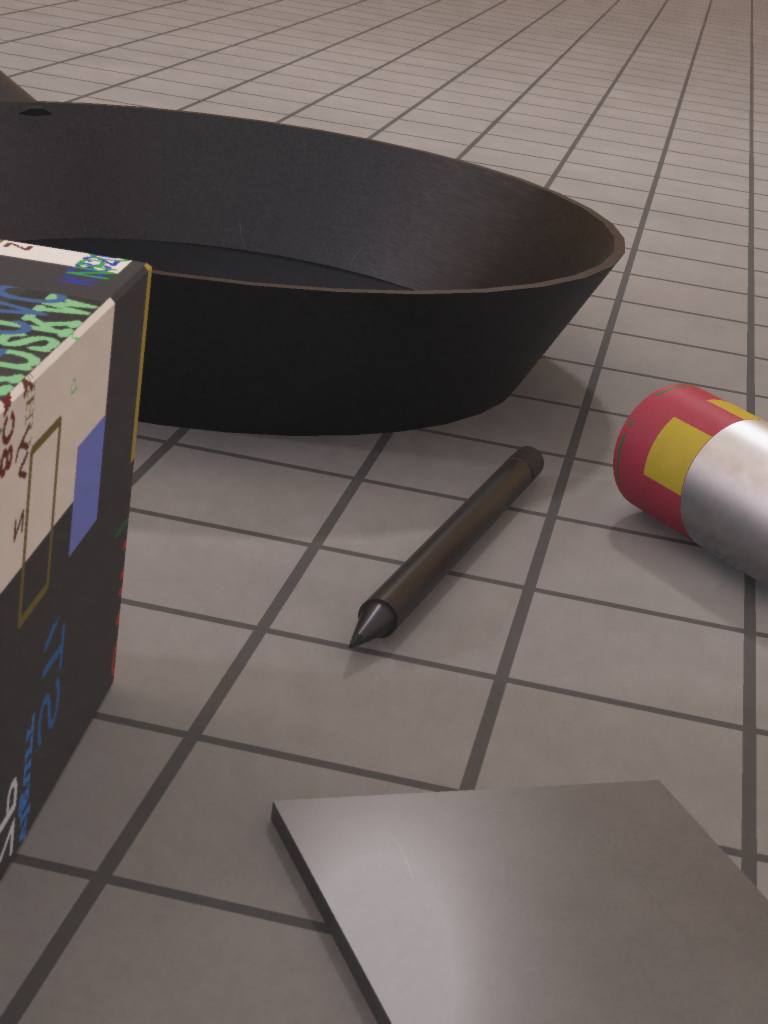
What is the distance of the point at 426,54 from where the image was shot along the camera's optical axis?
129.1 cm

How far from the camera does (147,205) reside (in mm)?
640

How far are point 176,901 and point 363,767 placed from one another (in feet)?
0.18

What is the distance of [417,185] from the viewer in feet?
2.09

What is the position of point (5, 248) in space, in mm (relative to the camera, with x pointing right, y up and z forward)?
(-61, 43, 299)

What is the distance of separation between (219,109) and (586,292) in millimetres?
485

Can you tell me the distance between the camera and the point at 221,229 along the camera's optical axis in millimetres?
645

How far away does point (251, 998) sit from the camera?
9.87 inches

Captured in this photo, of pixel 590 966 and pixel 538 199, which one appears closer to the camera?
pixel 590 966

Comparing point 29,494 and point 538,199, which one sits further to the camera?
point 538,199

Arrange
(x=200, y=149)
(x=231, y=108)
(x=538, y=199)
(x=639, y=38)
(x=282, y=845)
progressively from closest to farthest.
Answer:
(x=282, y=845), (x=538, y=199), (x=200, y=149), (x=231, y=108), (x=639, y=38)

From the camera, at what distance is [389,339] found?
0.46 m

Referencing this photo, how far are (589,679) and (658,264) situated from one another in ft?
1.32

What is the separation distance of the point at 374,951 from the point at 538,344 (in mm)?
273

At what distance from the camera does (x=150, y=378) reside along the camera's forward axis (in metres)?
0.46

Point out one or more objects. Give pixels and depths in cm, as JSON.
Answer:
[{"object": "pen", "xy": [445, 548], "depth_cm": 39.5}]

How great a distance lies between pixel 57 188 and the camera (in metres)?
0.63

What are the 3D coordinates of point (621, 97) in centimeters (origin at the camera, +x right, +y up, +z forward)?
(15.7, 27.3, 121.5)
